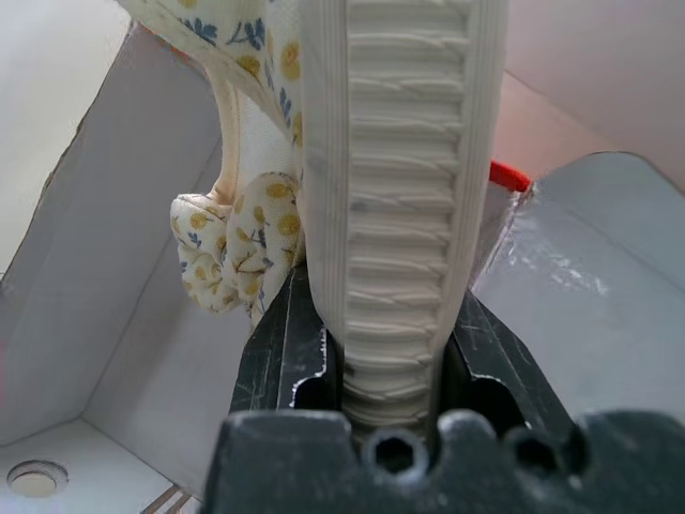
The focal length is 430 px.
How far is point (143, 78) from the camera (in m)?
0.158
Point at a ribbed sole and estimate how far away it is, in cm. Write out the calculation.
Position in the image: (402, 74)
Opposite edges: (303, 216), (479, 218)
Apparent span = sqrt((479 - 303)^2 + (218 - 216)^2) = 176 px
Actual span ≈ 2.4 cm
Depth = focal length * actual span / apparent span = 430 * 2.4 / 176 = 5.9 cm
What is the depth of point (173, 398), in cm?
21.5
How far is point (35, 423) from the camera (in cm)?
21.7
